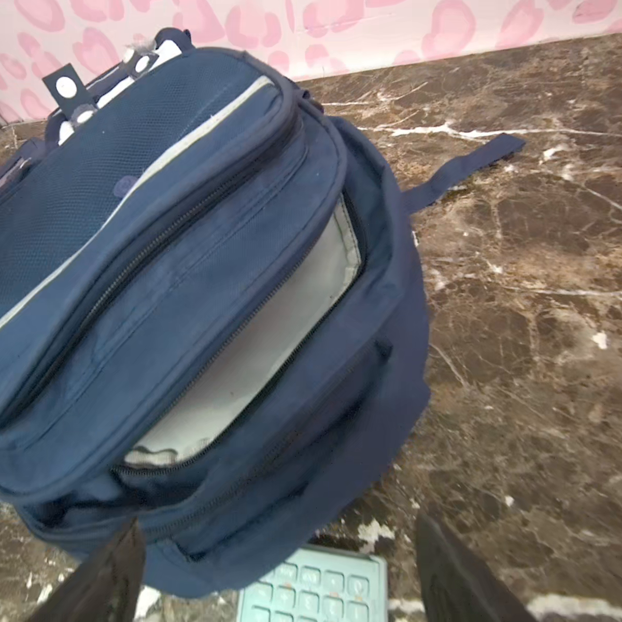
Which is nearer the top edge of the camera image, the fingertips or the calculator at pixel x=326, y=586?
the fingertips
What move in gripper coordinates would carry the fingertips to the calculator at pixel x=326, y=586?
2.9 cm to the right, 12.4 cm down, 4.5 cm forward
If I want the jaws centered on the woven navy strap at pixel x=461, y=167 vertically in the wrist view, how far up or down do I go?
5.4 cm up
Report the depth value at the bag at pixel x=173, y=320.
14.7 cm
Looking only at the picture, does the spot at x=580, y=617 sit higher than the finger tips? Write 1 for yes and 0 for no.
0
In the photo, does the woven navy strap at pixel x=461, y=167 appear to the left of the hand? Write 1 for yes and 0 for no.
0
